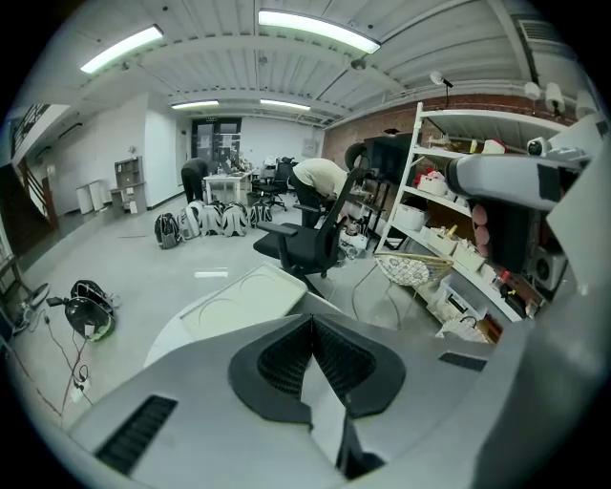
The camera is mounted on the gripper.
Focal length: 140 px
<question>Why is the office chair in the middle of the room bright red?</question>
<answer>The office chair is actually black, not bright red.</answer>
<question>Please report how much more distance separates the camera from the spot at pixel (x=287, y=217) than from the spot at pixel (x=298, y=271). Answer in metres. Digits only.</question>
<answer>1.60</answer>
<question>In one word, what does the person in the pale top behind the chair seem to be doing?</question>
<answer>Bending</answer>
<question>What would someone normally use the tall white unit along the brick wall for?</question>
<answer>Storing things on shelves</answer>
